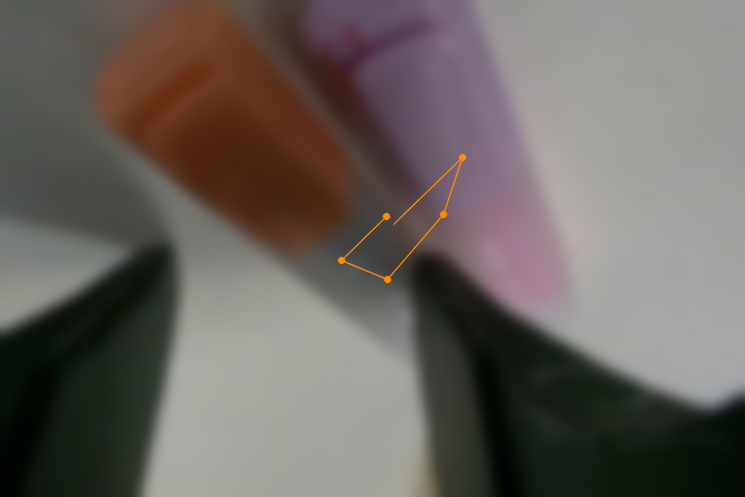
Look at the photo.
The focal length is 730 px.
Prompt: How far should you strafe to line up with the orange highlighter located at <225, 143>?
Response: Left by 0.8 centimetres.

